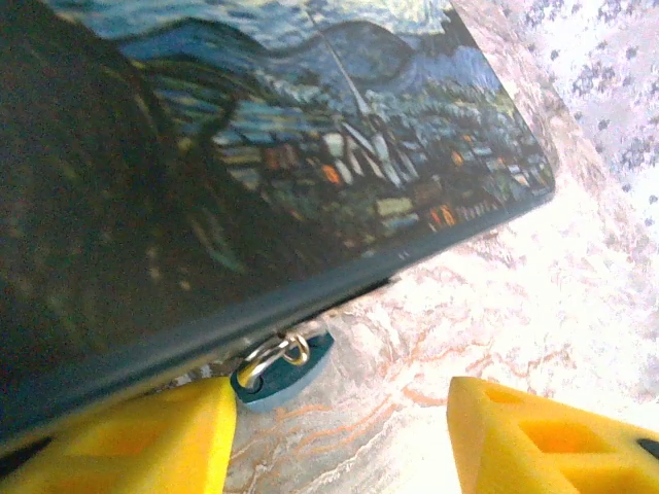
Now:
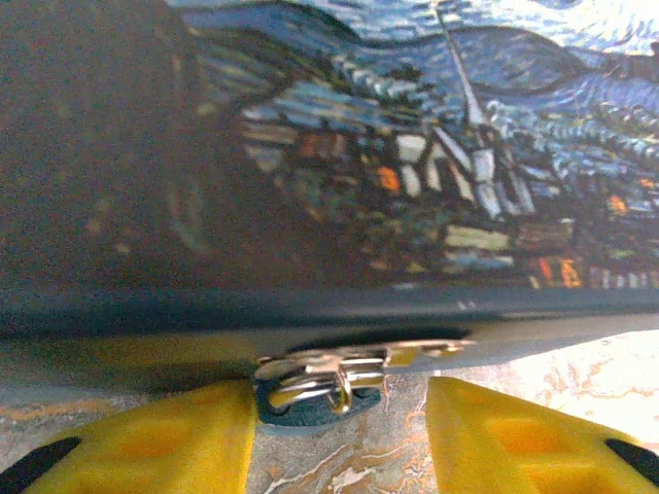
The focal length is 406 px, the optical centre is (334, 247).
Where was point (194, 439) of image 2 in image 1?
on the gripper
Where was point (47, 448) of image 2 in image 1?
on the gripper
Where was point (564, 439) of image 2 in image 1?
on the gripper
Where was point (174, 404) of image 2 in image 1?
on the gripper
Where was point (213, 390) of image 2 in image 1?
on the gripper
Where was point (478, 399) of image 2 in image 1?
on the gripper
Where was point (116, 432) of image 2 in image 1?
on the gripper
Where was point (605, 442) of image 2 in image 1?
on the gripper
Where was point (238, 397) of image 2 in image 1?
on the gripper
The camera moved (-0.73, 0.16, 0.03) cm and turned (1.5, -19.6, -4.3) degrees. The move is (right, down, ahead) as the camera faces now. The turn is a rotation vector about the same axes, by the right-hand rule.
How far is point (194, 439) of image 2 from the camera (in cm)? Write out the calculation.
Same point in image 1: it moves with the camera, so can't triangulate
Depth ≈ 6.3 cm
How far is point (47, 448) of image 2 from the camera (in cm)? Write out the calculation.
Same point in image 1: it moves with the camera, so can't triangulate
Depth ≈ 6.1 cm
